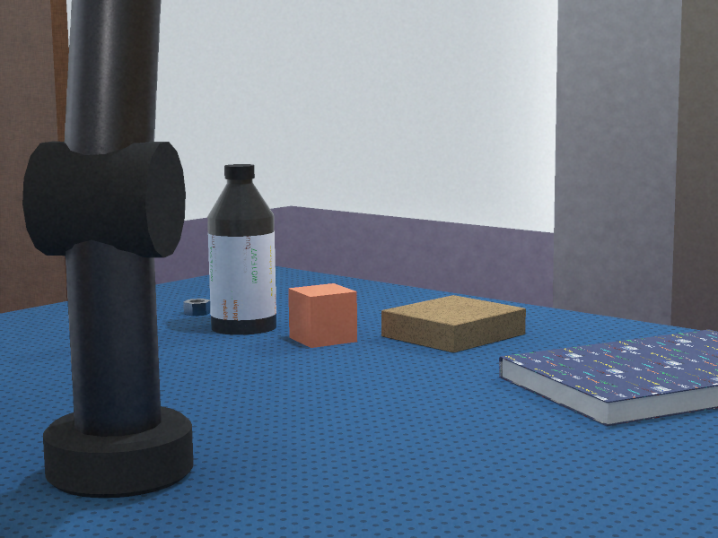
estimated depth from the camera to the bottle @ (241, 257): 46 inches
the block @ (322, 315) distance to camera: 45 inches
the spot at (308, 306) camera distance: 45 inches
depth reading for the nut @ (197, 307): 50 inches
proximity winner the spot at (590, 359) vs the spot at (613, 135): the spot at (590, 359)
